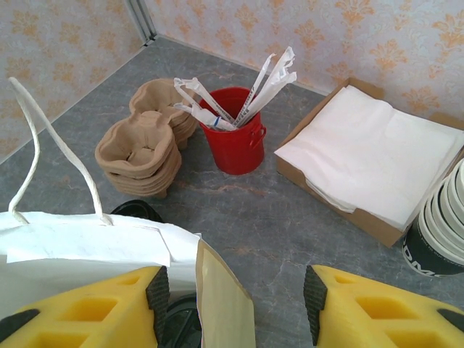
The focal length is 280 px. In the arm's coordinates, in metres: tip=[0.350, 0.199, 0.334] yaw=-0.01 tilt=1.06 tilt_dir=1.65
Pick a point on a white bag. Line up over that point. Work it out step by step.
White bag: pixel (55, 254)
Where the gripper would land: (275, 340)
Error right in the image ≈ -0.155 m
Error up in the image ≈ 0.046 m
Image right, in the arm's axes = (cos(yaw), sin(yaw)) = (cos(-0.01), sin(-0.01)) = (1.000, -0.010)
Image up, in the arm's axes = (-sin(yaw), cos(yaw)) = (0.010, 1.000)
Move = error right × image right + error up × image up = -0.155 × (1.000, -0.010) + 0.046 × (0.010, 1.000) = (-0.155, 0.048) m
New position = tip + move = (0.350, 0.199) + (-0.155, 0.048) = (0.195, 0.247) m
Length of the move = √((-0.155)² + 0.048²) = 0.162 m
Lined up already (within 0.02 m)? 0.162 ≥ 0.02, so no
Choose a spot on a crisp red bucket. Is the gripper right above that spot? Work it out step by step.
Crisp red bucket: pixel (237, 150)
Where the gripper would land: (275, 340)
Error right in the image ≈ -0.034 m
Error up in the image ≈ 0.248 m
Image right, in the arm's axes = (cos(yaw), sin(yaw)) = (cos(-0.01), sin(-0.01)) = (1.000, -0.010)
Image up, in the arm's axes = (-sin(yaw), cos(yaw)) = (0.010, 1.000)
Move = error right × image right + error up × image up = -0.034 × (1.000, -0.010) + 0.248 × (0.010, 1.000) = (-0.032, 0.248) m
New position = tip + move = (0.350, 0.199) + (-0.032, 0.248) = (0.318, 0.447) m
Length of the move = √((-0.032)² + 0.248²) = 0.250 m
Lined up (within 0.02 m)? 0.250 ≥ 0.02, so no
